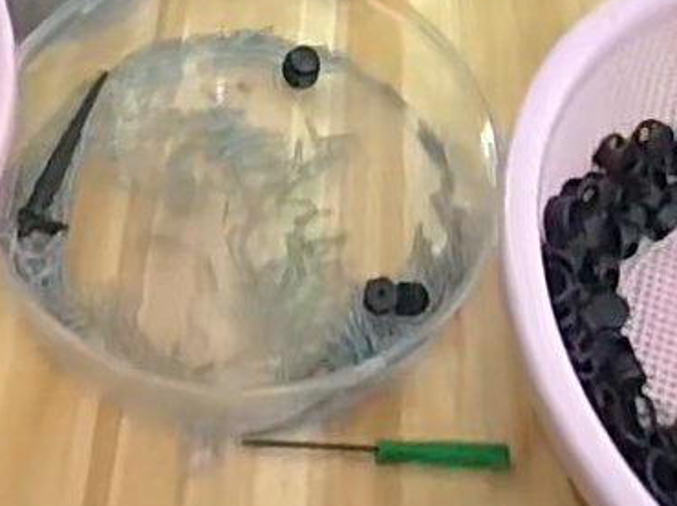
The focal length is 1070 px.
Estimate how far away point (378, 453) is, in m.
0.40
